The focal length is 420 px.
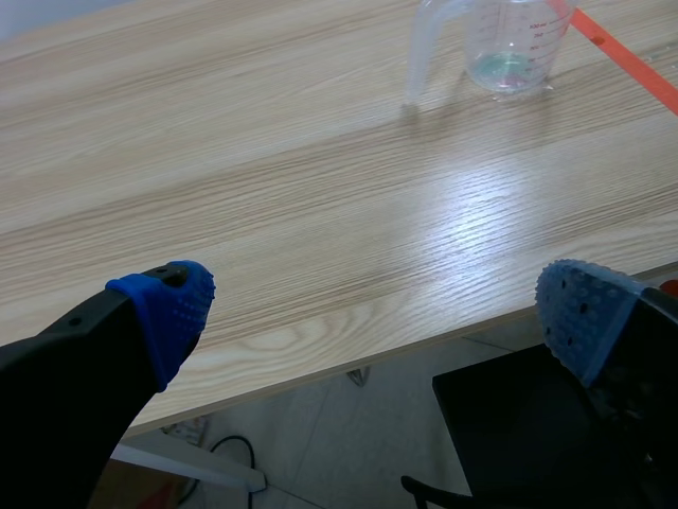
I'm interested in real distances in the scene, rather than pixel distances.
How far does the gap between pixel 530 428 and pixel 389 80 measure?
37.4cm

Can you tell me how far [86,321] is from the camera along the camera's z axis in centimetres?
7.4

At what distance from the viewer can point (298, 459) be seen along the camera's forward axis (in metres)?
0.892

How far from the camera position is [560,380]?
1.442 feet

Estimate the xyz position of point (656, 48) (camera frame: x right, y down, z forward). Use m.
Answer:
(0.275, -0.188, 0.361)

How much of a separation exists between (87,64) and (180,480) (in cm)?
80.6

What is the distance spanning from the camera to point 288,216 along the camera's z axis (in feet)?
1.058

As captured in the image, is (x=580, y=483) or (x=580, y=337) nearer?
(x=580, y=337)

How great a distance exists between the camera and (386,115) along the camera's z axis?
36.7 centimetres

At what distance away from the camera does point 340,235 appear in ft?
1.004

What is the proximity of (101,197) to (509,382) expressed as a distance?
44.4 cm

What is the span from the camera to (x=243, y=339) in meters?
0.273

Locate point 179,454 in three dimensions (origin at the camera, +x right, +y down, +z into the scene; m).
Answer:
(-0.221, 0.261, 0.563)

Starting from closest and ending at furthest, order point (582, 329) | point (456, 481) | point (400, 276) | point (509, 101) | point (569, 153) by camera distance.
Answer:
point (582, 329)
point (400, 276)
point (569, 153)
point (509, 101)
point (456, 481)

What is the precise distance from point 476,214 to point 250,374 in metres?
0.189

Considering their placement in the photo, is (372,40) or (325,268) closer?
(325,268)

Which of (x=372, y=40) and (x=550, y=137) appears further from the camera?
(x=372, y=40)

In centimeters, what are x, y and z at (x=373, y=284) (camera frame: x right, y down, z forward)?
(2.1, 1.5, 28.1)

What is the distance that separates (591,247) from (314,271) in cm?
18.6

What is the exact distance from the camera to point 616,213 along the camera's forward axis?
0.928 ft

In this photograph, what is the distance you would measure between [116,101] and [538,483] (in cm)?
57.9

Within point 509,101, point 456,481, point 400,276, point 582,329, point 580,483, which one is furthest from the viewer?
point 456,481

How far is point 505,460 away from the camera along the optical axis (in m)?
0.413
